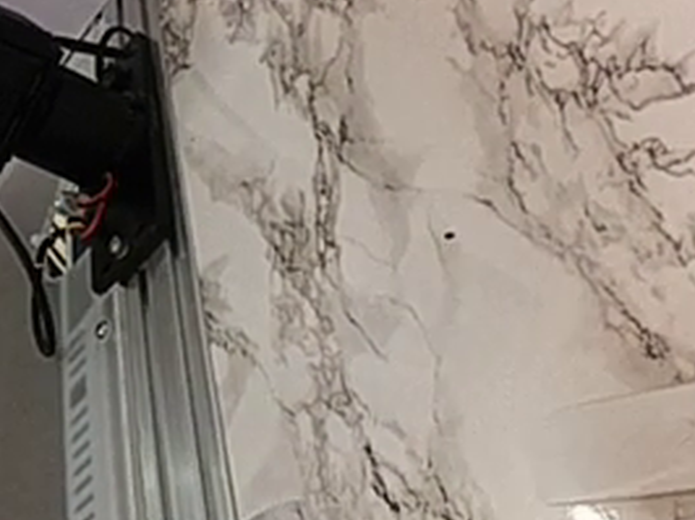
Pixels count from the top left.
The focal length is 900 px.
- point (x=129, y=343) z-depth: 46.0 centimeters
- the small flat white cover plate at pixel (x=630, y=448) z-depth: 23.1 centimeters
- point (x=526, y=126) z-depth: 30.5 centimeters
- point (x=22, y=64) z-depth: 45.4 centimeters
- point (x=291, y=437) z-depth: 33.7 centimeters
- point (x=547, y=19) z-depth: 31.5 centimeters
